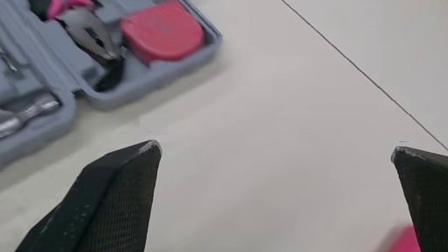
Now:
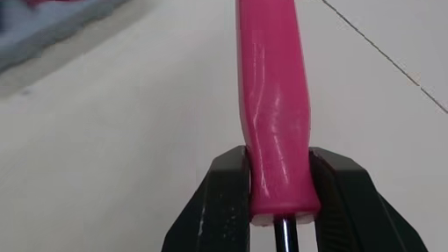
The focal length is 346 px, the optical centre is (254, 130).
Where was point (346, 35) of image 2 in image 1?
[377, 98]
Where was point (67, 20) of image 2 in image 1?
[168, 74]
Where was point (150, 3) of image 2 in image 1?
[224, 65]
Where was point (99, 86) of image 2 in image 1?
[185, 122]
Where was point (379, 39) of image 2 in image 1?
[406, 103]
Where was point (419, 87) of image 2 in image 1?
[441, 145]
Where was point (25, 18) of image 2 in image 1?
[140, 72]
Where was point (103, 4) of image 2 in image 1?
[192, 65]
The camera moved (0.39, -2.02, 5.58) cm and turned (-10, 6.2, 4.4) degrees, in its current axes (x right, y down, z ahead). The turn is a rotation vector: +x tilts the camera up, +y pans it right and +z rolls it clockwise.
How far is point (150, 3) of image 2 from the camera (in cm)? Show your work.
Match in image 1: (224, 65)
Lens distortion: small
Corrected for the turn = (224, 65) rotated by (10, -6.2, -4.4) degrees = (176, 2)
Parallax in x = 176 - 150 = 26 px
Pixels from centre = 176 - 254 = -78 px
Depth = (focal length × move right - pixels from centre × move ahead) / parallax = (346 × 0.39 - (-78) × 5.58) / 26 = (134.94 - (-435.24)) / 26 = 570.18 / 26 = 21.9 cm
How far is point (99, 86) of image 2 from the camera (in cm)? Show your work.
Match in image 1: (185, 122)
Lens distortion: small
Corrected for the turn = (185, 122) rotated by (10, -6.2, -4.4) degrees = (140, 67)
Parallax in x = 140 - 99 = 41 px
Pixels from centre = 140 - 254 = -114 px
Depth = (focal length × move right - pixels from centre × move ahead) / parallax = (346 × 0.39 - (-114) × 5.58) / 41 = (134.94 - (-636.12)) / 41 = 771.06 / 41 = 18.8 cm
